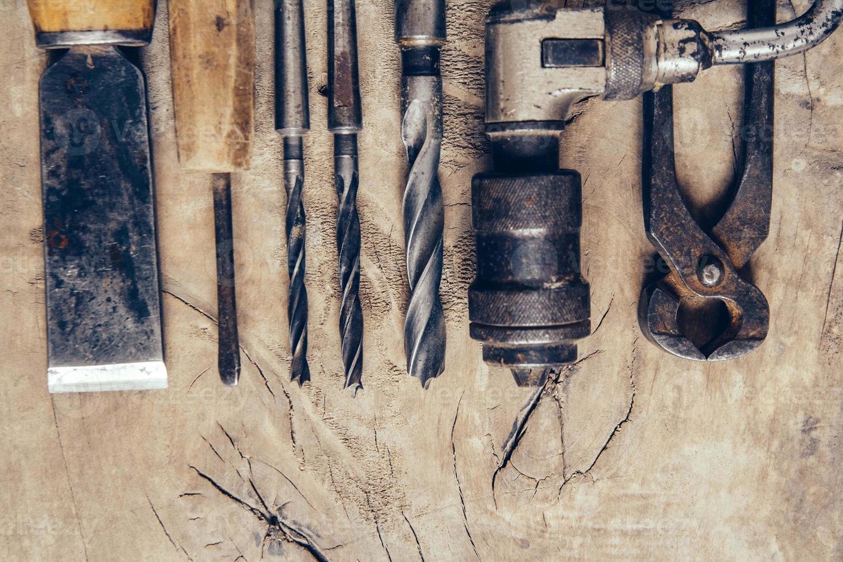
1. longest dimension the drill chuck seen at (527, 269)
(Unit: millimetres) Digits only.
72
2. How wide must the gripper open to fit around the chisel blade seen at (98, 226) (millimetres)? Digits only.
40
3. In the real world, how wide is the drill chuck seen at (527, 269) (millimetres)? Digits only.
35
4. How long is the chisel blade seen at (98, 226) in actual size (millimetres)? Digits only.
127
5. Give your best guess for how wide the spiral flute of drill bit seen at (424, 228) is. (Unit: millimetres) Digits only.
14
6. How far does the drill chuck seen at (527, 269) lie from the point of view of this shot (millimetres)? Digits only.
280
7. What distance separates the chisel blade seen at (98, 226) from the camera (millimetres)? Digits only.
302
